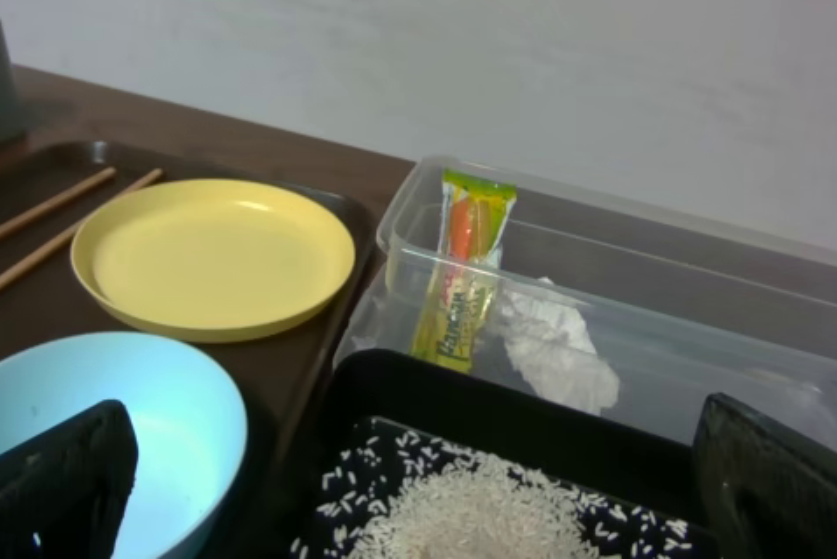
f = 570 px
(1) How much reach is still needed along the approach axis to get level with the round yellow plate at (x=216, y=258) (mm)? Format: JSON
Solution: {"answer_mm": 290}
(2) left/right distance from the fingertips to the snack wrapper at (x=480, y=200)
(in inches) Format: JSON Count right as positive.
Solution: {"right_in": 1.8}
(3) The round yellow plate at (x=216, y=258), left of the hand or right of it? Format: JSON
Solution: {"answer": "left"}
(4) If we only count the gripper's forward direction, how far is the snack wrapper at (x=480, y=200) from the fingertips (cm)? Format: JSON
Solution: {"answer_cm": 26.3}
